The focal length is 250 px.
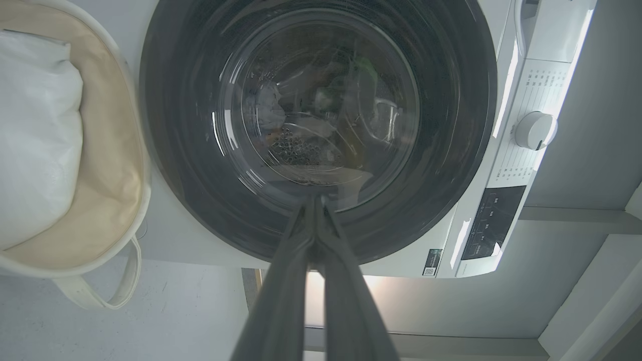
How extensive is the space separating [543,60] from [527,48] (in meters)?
0.023

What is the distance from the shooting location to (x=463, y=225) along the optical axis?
377 millimetres

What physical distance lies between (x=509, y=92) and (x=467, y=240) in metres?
0.233

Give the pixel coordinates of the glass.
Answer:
(321, 100)

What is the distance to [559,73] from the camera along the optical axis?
0.262 metres

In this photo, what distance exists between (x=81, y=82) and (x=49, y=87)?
28 millimetres

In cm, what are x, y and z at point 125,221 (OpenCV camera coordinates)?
(-23.3, 5.8, 28.8)

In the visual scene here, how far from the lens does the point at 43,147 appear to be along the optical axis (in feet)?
0.843

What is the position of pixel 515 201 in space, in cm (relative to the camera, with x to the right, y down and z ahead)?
(28.5, 4.1, 35.0)

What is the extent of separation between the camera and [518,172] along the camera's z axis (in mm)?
327

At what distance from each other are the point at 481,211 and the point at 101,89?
53.6cm

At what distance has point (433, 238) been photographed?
1.292ft

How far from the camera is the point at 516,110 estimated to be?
0.945 feet

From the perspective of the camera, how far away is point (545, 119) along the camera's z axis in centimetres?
28.2

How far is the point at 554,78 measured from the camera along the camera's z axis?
26.5 centimetres
